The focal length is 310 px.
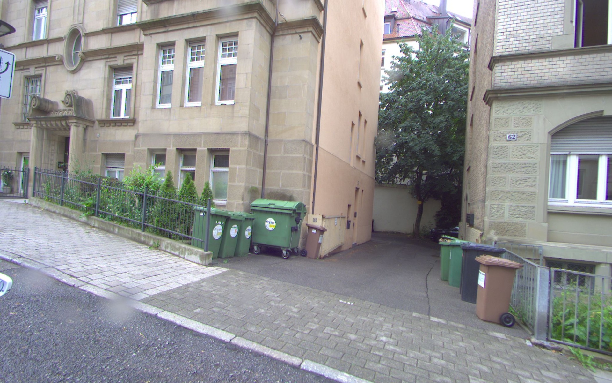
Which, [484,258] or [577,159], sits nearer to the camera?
[484,258]

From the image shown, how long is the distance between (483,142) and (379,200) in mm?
18119

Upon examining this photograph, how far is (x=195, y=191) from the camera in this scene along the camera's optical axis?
719cm

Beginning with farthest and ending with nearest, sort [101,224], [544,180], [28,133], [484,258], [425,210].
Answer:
[425,210] → [28,133] → [101,224] → [544,180] → [484,258]

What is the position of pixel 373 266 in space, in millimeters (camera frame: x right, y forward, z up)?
(1984, 9401, -1907)

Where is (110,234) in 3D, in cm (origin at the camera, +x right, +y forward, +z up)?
(-475, 759, -80)

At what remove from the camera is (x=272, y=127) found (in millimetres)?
9388

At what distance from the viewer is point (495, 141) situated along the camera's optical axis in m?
7.32

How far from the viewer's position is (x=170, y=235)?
694 cm

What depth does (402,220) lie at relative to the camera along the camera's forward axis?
26.7 meters

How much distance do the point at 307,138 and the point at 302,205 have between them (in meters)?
2.03

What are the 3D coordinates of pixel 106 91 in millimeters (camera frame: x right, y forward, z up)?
(-7574, 11844, 3929)

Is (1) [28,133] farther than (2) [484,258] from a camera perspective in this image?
Yes

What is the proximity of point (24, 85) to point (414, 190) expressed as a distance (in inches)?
985

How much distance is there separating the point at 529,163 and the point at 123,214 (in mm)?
9763

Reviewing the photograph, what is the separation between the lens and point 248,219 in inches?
303

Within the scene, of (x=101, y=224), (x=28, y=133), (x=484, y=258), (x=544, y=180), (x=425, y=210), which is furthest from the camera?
(x=425, y=210)

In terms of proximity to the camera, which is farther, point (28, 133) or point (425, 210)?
point (425, 210)

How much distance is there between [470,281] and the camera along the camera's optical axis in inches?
227

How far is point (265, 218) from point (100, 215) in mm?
4291

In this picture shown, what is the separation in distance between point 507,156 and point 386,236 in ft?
56.8

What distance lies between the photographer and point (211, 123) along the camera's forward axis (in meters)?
8.92

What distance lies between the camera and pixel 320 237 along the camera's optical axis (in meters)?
8.86
